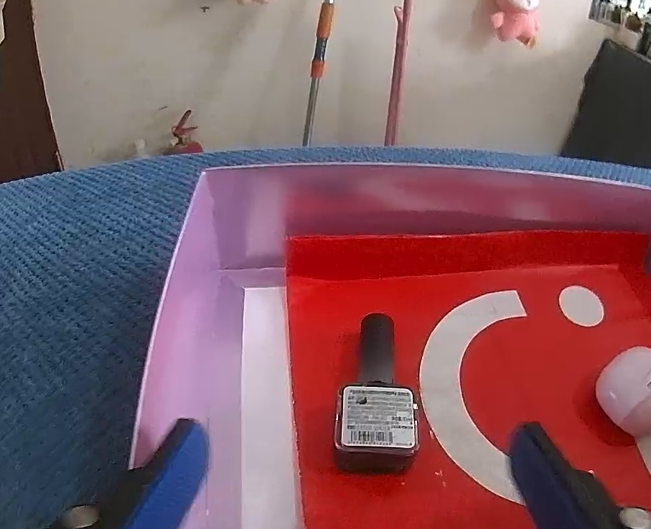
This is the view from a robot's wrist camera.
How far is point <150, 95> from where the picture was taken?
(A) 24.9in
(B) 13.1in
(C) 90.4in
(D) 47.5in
(D)
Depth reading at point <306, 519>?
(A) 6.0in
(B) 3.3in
(A)
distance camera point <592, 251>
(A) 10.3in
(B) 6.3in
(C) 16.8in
(A)
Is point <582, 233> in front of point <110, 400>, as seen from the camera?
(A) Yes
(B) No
(B)
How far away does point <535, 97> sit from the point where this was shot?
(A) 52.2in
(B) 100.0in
(A)
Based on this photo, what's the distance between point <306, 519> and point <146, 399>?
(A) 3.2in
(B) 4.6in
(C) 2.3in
(A)
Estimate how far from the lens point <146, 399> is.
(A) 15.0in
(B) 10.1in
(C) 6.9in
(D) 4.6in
(D)
